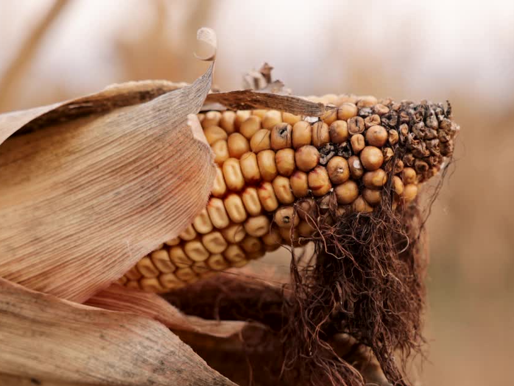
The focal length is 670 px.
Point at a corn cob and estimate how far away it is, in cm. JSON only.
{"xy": [297, 179], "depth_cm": 20.3}
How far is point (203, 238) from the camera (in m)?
0.214
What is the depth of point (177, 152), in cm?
19.8
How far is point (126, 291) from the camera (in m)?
0.221
